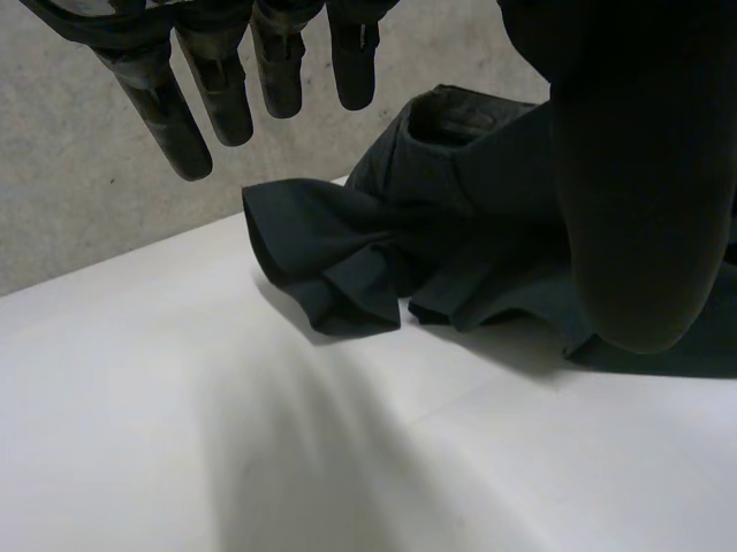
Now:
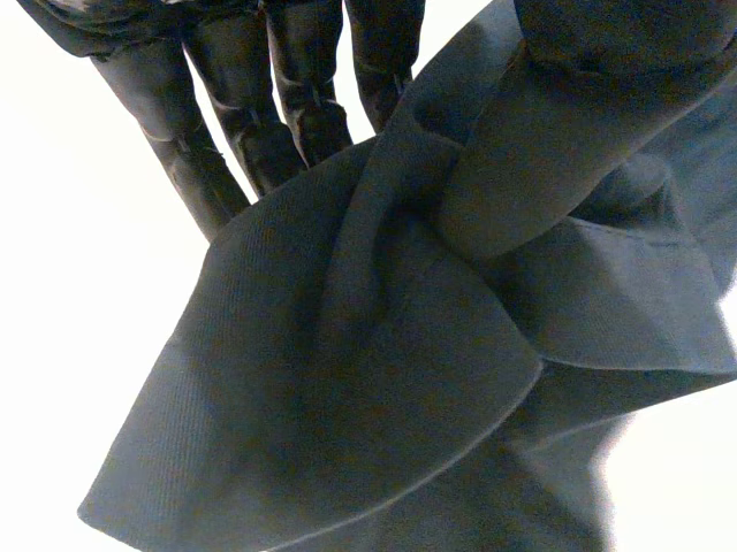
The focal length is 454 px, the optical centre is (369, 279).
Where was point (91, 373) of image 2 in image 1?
[71, 285]
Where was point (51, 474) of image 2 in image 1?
[22, 360]
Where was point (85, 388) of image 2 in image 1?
[64, 296]
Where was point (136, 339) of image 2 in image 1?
[121, 263]
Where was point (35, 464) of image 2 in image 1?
[6, 351]
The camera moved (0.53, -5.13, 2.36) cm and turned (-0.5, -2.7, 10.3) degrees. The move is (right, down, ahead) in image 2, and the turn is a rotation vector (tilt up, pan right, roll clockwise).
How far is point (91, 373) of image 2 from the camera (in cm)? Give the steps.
Same point in image 1: (71, 285)
Lens distortion: small
Corrected for the turn = (71, 285) rotated by (0.5, 2.7, -10.3) degrees = (106, 331)
Shift in y = 331 - 373 = -42 px
Pixels from centre = 331 - 279 = 52 px
Depth = (focal length * move down - pixels from centre * move ahead) / shift = (454 * (-5.13) - 52 * 2.36) / (-42) = (-2329.02 - 122.72) / (-42) = -2451.74 / (-42) = 58.4 cm
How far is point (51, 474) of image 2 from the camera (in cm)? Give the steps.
Same point in image 1: (22, 360)
Lens distortion: small
Corrected for the turn = (22, 360) rotated by (0.5, 2.7, -10.3) degrees = (74, 410)
Shift in y = 410 - 474 = -64 px
Pixels from centre = 410 - 279 = 131 px
Depth = (focal length * move down - pixels from centre * move ahead) / shift = (454 * (-5.13) - 131 * 2.36) / (-64) = (-2329.02 - 309.16) / (-64) = -2638.18 / (-64) = 41.2 cm
